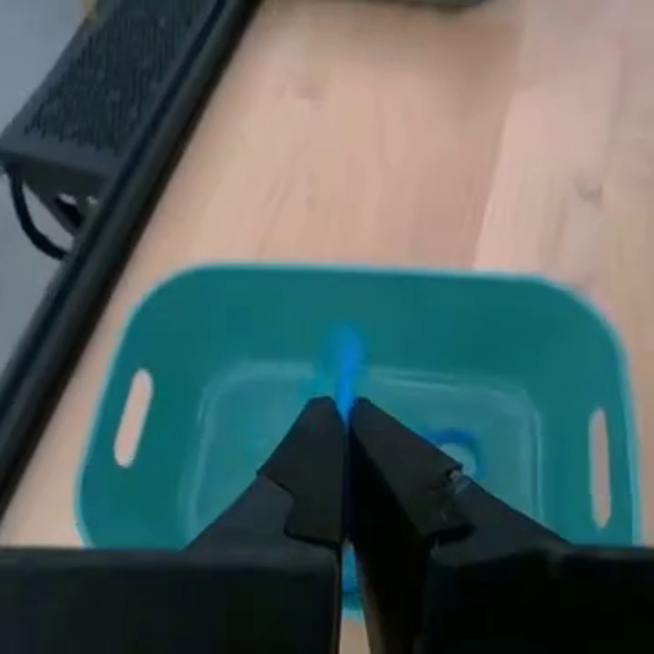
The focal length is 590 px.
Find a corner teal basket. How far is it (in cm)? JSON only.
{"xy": [495, 362], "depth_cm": 21.2}
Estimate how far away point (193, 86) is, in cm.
31.5
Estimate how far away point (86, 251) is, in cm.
27.2
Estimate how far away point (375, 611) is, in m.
0.08
